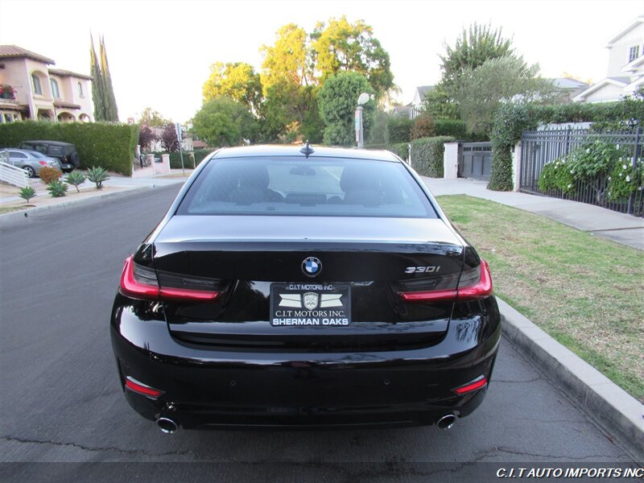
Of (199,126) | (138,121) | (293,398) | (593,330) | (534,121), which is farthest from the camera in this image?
(138,121)

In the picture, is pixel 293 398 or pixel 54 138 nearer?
pixel 293 398

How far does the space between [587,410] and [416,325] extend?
168cm

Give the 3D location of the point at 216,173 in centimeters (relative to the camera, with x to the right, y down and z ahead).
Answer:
(-71, -45, 313)

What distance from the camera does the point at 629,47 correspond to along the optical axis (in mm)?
39031

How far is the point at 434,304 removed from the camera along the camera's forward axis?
2.14 meters

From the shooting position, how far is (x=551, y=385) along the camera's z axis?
330 cm

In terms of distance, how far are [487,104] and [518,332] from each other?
27252mm

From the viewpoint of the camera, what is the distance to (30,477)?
2385mm

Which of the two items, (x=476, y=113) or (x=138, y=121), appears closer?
(x=476, y=113)

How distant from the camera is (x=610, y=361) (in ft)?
10.9

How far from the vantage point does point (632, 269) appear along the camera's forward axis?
553cm

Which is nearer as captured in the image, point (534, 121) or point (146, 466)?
point (146, 466)

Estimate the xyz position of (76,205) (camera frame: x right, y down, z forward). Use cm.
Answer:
(-838, -122, 1600)

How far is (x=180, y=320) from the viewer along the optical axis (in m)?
2.11

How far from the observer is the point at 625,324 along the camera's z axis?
3.97 meters

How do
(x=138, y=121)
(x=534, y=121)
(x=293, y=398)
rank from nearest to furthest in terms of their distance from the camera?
(x=293, y=398) < (x=534, y=121) < (x=138, y=121)

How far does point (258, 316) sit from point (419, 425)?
92 cm

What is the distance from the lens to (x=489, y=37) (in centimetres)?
3447

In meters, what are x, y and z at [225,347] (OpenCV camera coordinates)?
(-0.42, 0.46, 2.06)

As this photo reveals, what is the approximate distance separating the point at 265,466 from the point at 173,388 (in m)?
0.76

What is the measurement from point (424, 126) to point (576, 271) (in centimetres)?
2270

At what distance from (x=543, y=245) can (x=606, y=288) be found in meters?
2.11
